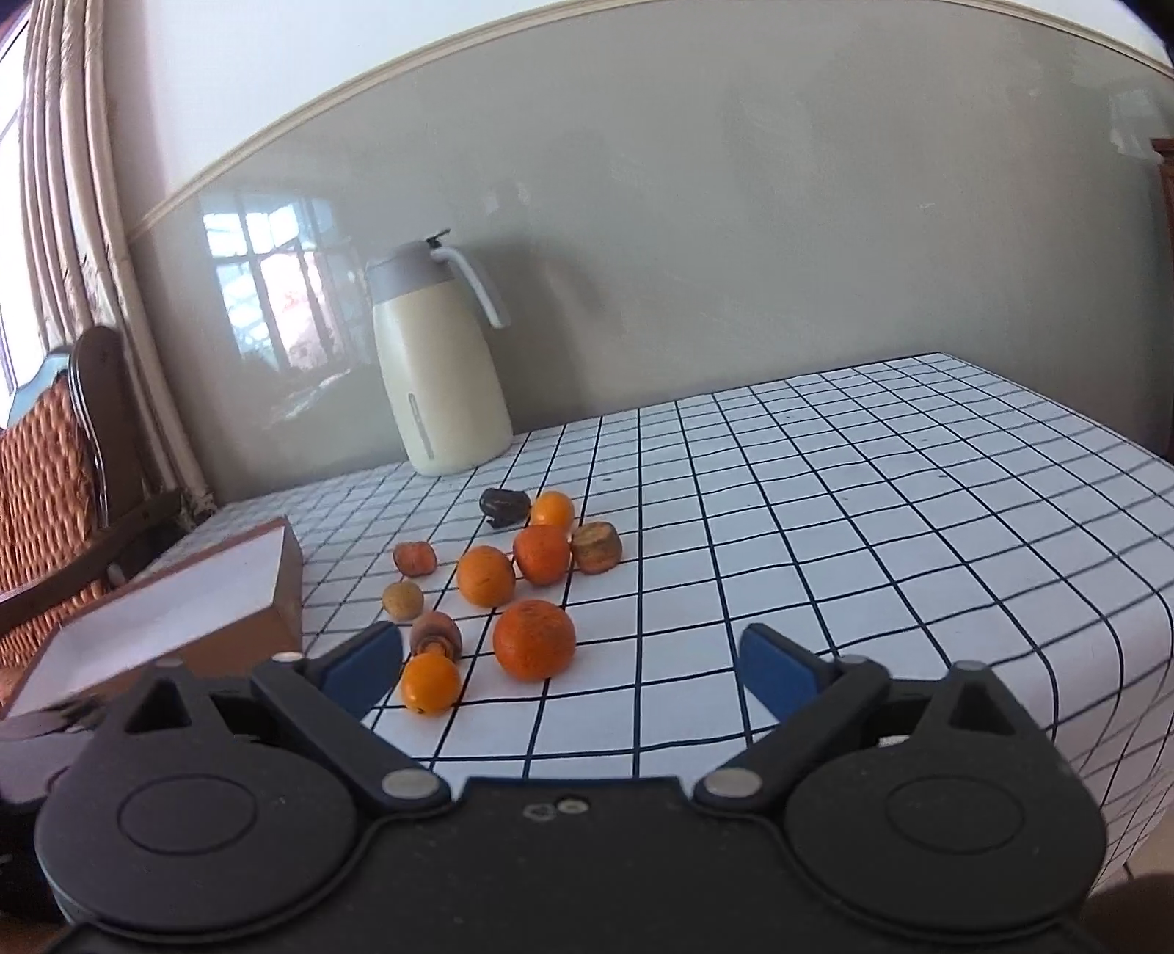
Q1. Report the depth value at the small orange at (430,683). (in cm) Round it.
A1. 26 centimeters.

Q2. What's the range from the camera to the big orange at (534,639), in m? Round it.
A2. 0.26 meters.

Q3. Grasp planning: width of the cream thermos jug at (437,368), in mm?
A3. 128 millimeters.

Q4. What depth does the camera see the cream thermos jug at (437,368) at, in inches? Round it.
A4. 23 inches.

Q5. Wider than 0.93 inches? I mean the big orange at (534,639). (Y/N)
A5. Y.

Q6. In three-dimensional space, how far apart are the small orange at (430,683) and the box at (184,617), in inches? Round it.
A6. 14 inches.

